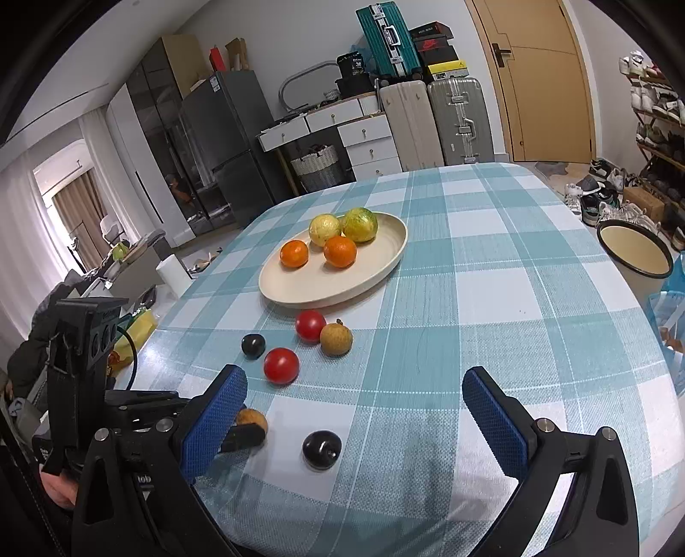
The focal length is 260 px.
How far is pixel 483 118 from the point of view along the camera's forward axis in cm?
130.8

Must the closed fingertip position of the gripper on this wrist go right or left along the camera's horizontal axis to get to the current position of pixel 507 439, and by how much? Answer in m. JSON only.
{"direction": "right", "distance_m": 0.048}

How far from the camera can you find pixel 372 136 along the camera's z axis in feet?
5.676

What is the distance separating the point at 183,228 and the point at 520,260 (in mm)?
3582

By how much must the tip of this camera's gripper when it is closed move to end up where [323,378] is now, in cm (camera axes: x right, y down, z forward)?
(-2.8, 3.4, 8.8)

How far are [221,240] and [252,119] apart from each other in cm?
134.9

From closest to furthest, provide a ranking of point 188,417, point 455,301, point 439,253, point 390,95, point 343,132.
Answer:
point 188,417 → point 455,301 → point 439,253 → point 390,95 → point 343,132

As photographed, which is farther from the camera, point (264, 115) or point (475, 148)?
point (264, 115)

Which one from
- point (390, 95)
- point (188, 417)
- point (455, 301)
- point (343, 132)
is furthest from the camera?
point (343, 132)

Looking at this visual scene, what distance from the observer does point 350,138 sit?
5.863 feet

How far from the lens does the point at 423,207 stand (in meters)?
0.413

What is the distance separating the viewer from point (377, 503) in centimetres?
12.6

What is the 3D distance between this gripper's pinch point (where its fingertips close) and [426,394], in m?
0.077

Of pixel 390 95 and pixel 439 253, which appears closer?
pixel 439 253

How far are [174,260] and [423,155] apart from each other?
5.543 feet

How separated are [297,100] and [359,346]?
2.746m

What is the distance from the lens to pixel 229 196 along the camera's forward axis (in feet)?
7.688

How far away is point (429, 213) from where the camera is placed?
38.8 cm

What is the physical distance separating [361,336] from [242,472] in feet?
0.534

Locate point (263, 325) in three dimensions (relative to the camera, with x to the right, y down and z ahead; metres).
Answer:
(-0.109, 0.034, 0.301)

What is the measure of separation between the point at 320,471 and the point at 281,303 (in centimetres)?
17.8

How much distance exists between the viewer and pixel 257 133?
203.8 centimetres

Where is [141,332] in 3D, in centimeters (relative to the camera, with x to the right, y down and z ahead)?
(-55.4, 9.3, 51.0)

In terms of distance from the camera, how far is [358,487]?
0.138m

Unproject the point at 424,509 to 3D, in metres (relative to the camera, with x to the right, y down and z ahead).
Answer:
(0.041, 0.127, 0.115)

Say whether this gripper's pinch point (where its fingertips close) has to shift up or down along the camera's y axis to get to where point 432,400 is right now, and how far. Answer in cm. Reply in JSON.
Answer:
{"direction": "down", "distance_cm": 3.7}

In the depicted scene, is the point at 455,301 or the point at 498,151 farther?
the point at 498,151
